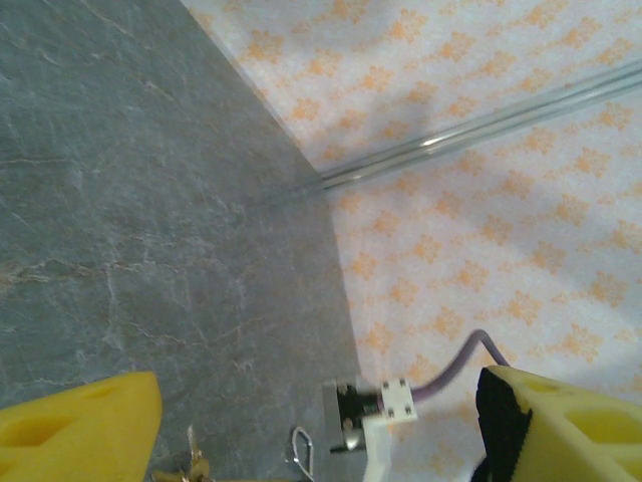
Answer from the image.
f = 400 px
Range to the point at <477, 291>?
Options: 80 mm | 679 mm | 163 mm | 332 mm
679 mm
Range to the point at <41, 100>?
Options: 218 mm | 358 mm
218 mm
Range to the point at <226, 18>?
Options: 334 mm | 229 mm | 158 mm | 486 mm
486 mm
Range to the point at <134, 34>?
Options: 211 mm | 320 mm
320 mm
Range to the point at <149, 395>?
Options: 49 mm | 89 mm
89 mm
